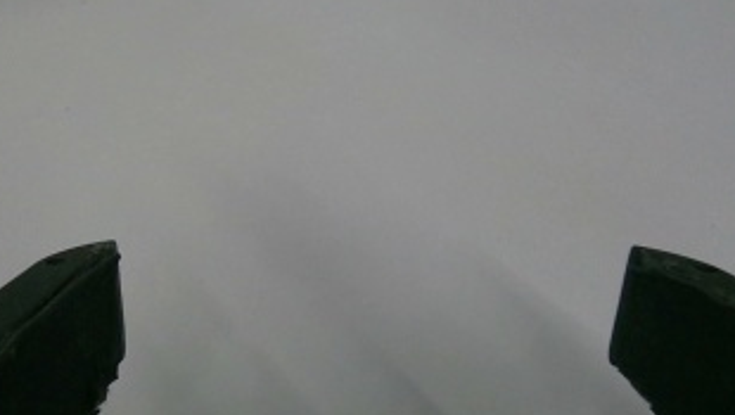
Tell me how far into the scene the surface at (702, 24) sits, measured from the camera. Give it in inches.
I'd estimate 10.0 in.
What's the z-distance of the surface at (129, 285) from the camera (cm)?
It's about 13.8 cm away.
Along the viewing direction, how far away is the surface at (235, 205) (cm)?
Its depth is about 16.0 cm.
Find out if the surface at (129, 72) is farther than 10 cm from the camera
Yes
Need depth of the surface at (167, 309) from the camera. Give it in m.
The camera is 0.135 m from the surface at (167, 309).
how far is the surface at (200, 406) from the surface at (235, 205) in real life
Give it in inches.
It's about 2.5 in.
